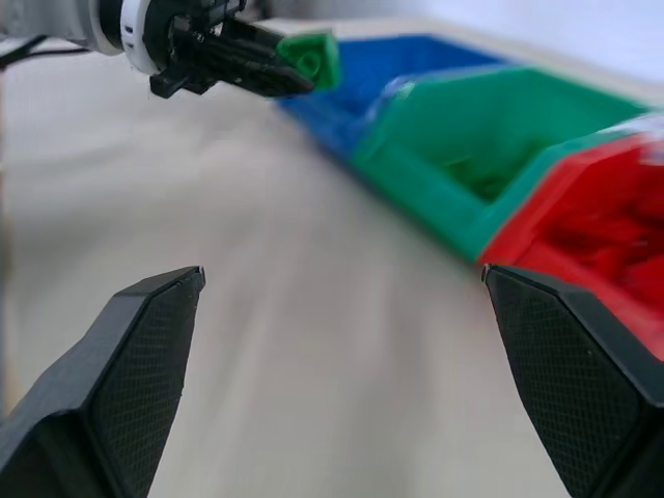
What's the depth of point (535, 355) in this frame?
3.1 inches.

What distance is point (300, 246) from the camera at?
10.2 inches.

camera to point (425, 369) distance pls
7.6 inches.

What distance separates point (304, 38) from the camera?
9.7 inches.

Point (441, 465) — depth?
6.2 inches.

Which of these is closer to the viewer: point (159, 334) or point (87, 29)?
Point (159, 334).

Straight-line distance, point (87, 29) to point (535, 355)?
12.1 inches.

